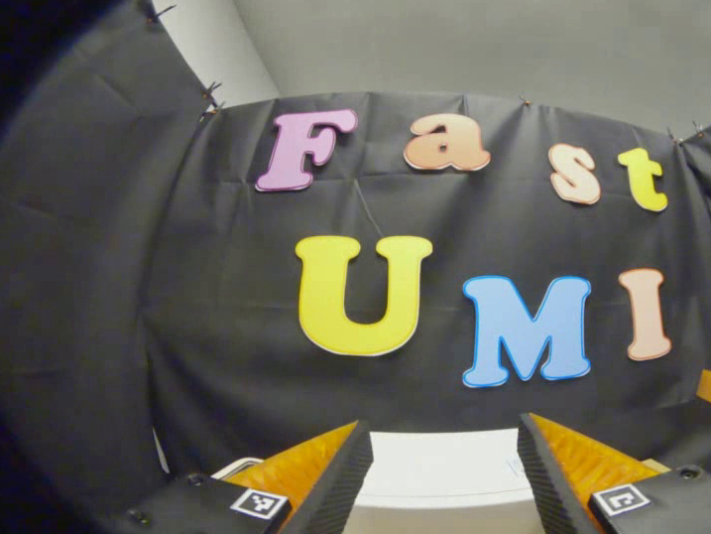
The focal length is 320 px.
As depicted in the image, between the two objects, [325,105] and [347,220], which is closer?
[347,220]

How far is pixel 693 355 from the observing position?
519 millimetres

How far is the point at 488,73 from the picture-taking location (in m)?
1.83

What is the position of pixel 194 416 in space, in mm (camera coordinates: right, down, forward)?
(-500, 460, 738)

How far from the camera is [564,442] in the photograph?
9.0 cm

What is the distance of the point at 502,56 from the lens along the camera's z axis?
1.61m

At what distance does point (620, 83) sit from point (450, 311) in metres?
2.44

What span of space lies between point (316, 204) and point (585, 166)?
83.6 cm

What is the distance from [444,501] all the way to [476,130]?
1.04 m

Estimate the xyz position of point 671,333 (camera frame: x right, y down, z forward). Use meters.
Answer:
(0.944, 0.234, 0.582)

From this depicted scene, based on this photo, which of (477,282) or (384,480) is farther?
(477,282)

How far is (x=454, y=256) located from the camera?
2.557 ft

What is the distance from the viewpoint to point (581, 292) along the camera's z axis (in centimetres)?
68.2

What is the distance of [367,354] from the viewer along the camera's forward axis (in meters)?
0.74

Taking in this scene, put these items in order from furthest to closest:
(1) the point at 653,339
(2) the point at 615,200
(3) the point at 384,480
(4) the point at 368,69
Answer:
(4) the point at 368,69 > (2) the point at 615,200 > (1) the point at 653,339 > (3) the point at 384,480

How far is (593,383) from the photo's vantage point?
2.035 feet

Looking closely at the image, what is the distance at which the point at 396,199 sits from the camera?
0.85 m

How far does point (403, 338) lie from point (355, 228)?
1.134ft

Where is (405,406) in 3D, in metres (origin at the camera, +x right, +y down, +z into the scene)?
(0.103, 0.384, 0.697)

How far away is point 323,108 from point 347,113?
106 mm

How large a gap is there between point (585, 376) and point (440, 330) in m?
0.44

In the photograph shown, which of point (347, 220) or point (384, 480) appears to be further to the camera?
point (347, 220)

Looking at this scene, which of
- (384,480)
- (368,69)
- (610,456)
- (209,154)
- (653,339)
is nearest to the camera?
(610,456)
